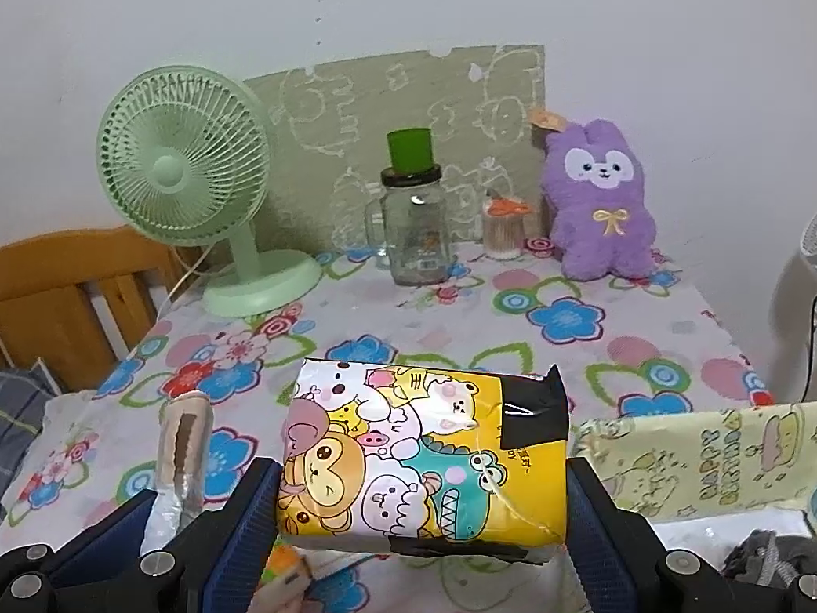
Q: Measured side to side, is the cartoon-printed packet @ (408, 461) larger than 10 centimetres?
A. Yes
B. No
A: B
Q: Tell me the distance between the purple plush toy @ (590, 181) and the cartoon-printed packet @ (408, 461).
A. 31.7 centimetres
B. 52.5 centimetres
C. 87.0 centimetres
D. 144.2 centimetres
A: B
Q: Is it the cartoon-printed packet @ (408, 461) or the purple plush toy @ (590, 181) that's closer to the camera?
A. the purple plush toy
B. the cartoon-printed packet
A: B
